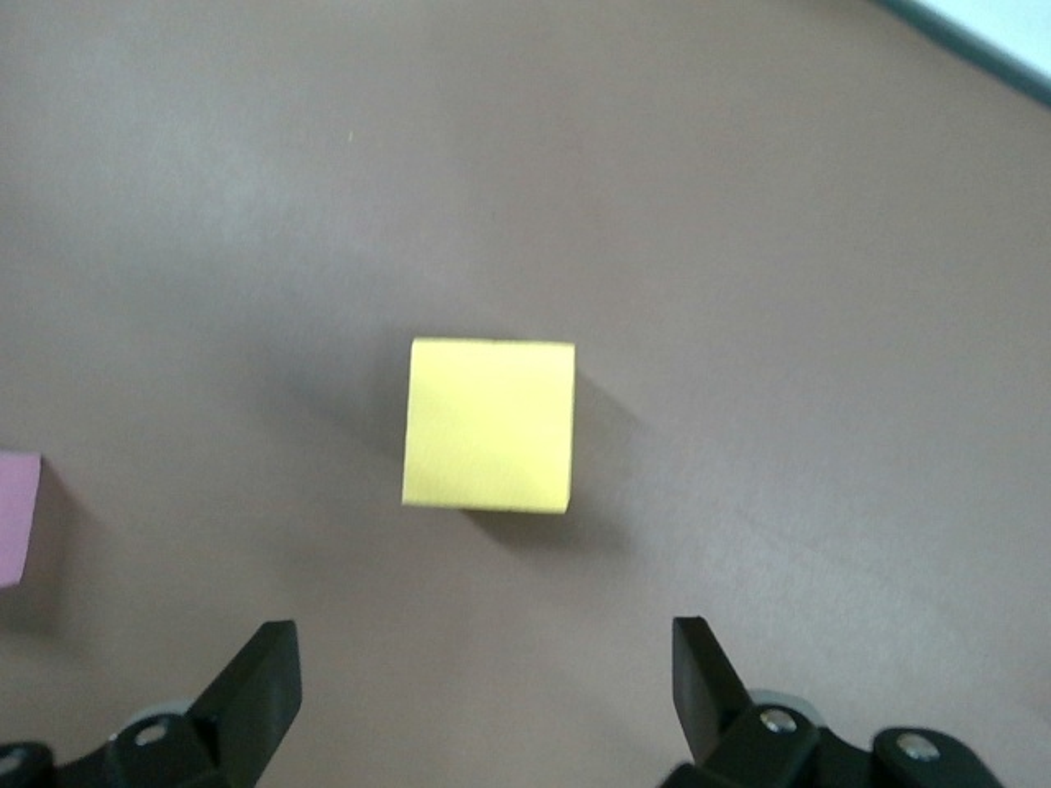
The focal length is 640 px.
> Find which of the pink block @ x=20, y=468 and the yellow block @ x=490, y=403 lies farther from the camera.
pink block
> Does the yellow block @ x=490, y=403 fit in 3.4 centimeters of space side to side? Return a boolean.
False
